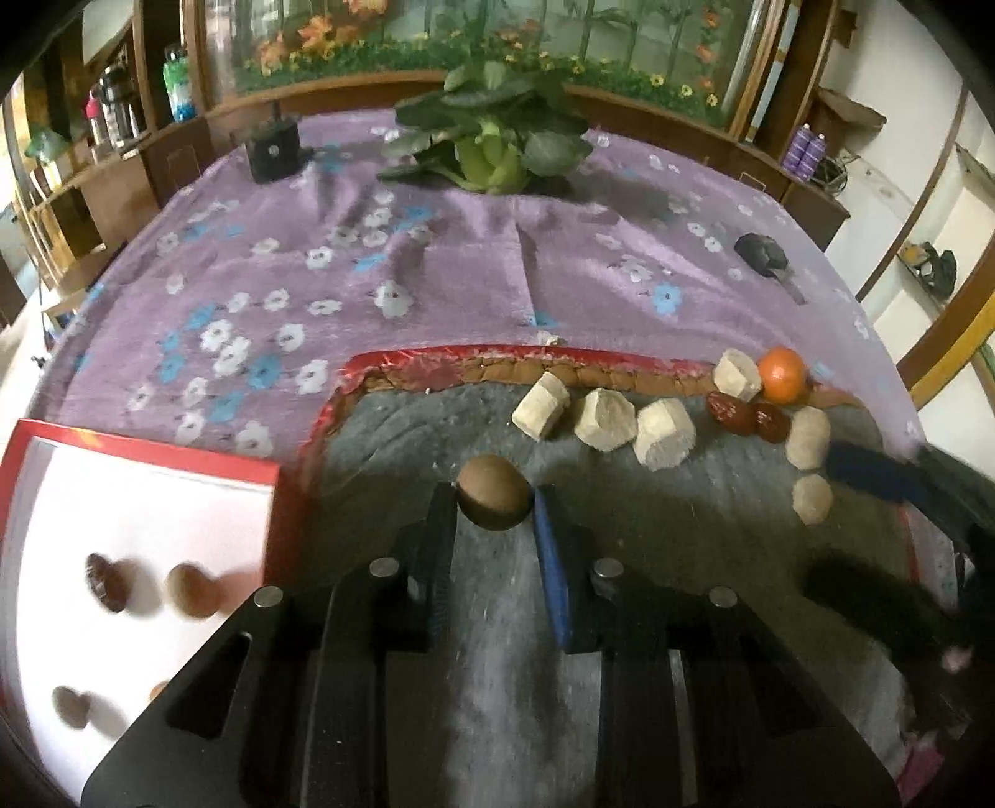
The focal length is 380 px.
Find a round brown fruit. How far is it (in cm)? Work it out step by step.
Location: (494, 500)
Endpoints: (465, 461), (518, 524)
Span in the image = √((518 − 465)² + (524 − 461)²) = 82 px
Physical span ≈ 2.6 cm
Distance = focal length × physical span ÷ span in the image = 380 × 2.6 ÷ 82 = 12.0 cm
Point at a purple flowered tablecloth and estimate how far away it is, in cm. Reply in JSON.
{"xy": [372, 261], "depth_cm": 22.5}
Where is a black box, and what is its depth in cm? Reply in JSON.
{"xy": [272, 148], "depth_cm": 26.9}
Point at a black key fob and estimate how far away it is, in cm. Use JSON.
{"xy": [762, 251], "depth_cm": 28.3}
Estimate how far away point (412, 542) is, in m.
0.090
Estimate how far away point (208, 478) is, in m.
0.130
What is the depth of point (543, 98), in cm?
22.2
